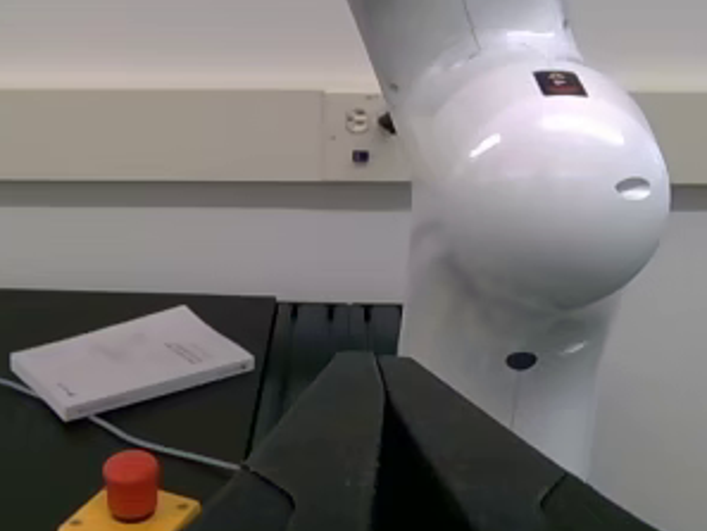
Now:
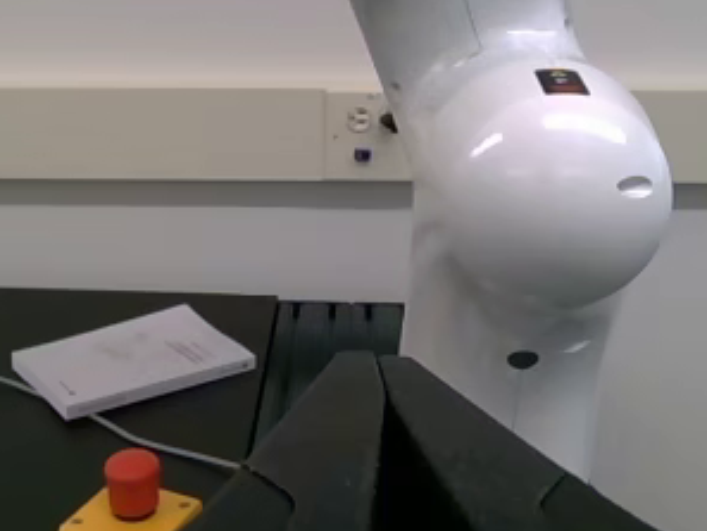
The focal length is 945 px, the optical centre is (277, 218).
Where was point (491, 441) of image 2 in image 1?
on the gripper
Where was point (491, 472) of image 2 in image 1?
on the gripper
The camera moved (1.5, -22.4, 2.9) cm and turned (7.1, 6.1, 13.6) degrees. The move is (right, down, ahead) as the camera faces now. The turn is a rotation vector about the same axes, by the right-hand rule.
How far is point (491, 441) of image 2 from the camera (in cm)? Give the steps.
Match in image 1: it moves with the camera, so can't triangulate
Depth by eye ≈ 8.1 cm
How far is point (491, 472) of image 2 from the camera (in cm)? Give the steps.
Match in image 1: it moves with the camera, so can't triangulate
Depth by eye ≈ 7.5 cm
